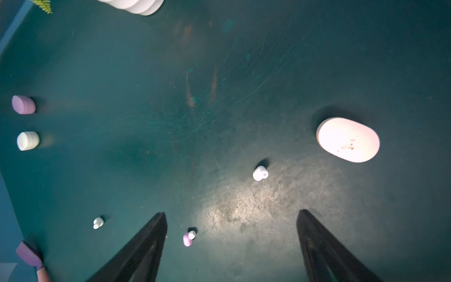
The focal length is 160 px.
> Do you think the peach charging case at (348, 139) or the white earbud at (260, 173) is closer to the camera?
peach charging case
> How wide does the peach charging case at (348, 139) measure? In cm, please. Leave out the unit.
4.1
